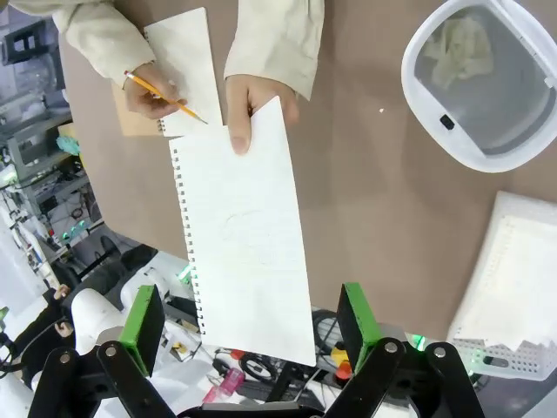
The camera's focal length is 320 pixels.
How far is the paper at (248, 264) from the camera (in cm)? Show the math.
Real span ≈ 21.8 cm
Edges: (225, 127), (264, 354)
Span in pixels = √((264 - 225)² + (354 - 127)²) = 230 px
Depth = focal length · real span / span in pixels = 320 · 21.8 / 230 = 30.3 cm
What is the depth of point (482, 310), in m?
0.393
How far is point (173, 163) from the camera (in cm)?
29.5
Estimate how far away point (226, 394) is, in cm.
113.5
